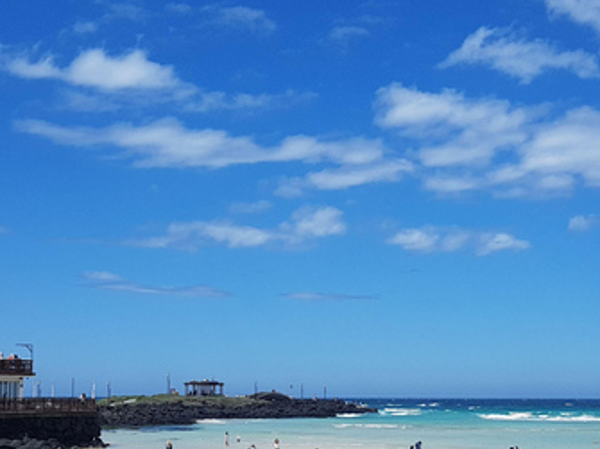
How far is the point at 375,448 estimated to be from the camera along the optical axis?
63.8 meters

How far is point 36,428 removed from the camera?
57319 millimetres

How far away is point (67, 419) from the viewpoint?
59.3m

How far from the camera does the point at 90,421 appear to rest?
60963 mm

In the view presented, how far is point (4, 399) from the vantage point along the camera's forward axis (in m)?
56.6

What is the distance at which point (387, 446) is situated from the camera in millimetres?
65536

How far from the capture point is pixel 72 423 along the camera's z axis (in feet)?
196

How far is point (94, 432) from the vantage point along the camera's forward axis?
61433 millimetres
